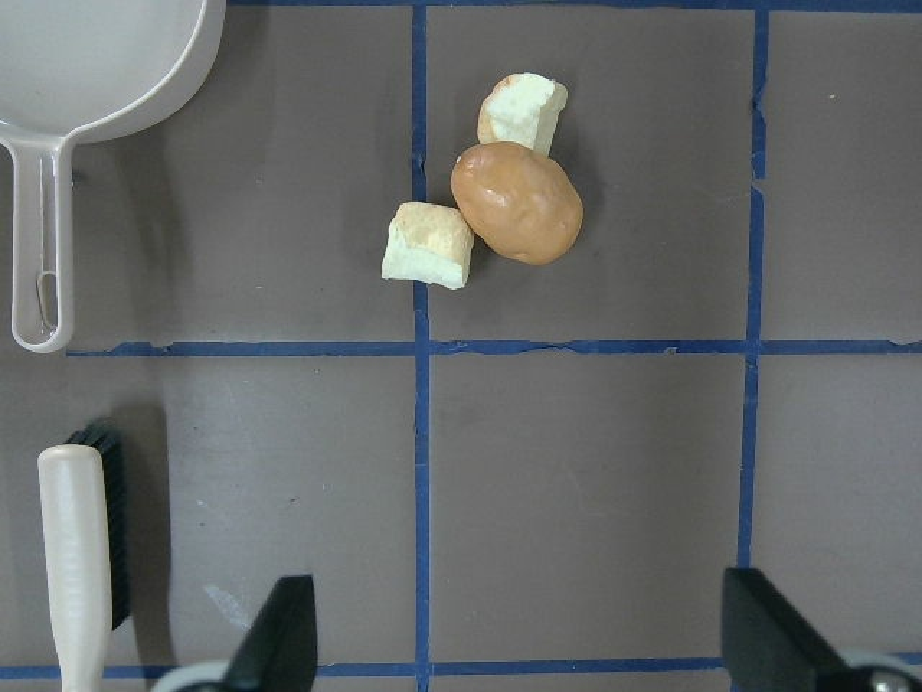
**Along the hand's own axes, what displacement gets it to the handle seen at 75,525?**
Left by 26.0 cm / down by 8.6 cm / forward by 25.7 cm

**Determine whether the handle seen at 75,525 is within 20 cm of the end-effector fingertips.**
No

